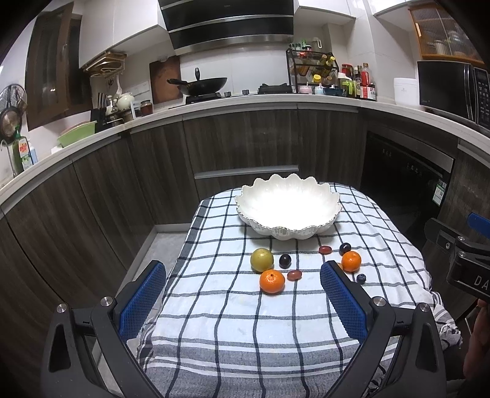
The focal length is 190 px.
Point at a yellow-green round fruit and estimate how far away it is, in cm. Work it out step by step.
Location: (261, 259)
Opposite edges: (250, 264), (272, 254)
Size in pixels = sqrt((272 - 250)^2 + (264 - 254)^2) = 24 px
Real size: about 4.7 cm
Depth = focal length * real size / size in pixels = 190 * 4.7 / 24 = 37.2 cm
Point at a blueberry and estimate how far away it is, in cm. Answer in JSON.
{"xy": [344, 248], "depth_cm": 36.2}
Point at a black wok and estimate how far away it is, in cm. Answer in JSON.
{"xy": [208, 86], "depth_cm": 94.6}
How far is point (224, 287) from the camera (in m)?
0.34
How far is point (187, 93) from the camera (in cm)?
99.3
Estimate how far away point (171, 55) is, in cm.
104.0
